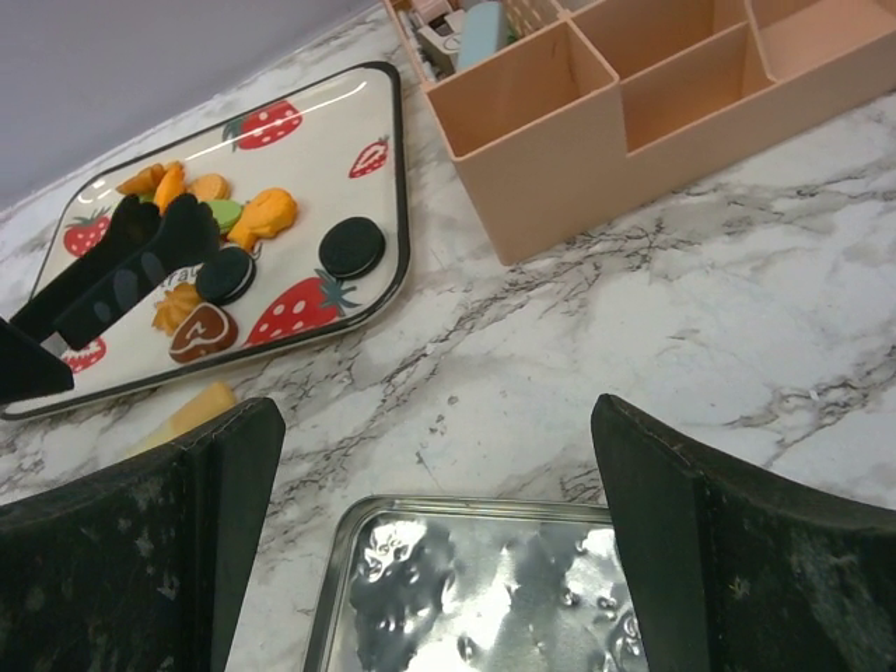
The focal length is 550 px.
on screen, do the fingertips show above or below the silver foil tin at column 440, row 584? The fingertips appear above the silver foil tin at column 440, row 584 in the picture.
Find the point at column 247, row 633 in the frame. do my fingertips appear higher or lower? The fingertips are higher in the frame.
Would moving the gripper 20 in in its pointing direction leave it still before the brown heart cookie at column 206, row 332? no
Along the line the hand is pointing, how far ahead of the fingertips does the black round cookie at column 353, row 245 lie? Around 20.0 cm forward.
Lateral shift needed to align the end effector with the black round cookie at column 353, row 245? About 5.8 cm left, I think.
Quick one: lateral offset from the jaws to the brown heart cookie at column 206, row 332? Roughly 16.1 cm left for the brown heart cookie at column 206, row 332.
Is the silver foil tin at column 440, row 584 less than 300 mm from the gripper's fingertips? yes
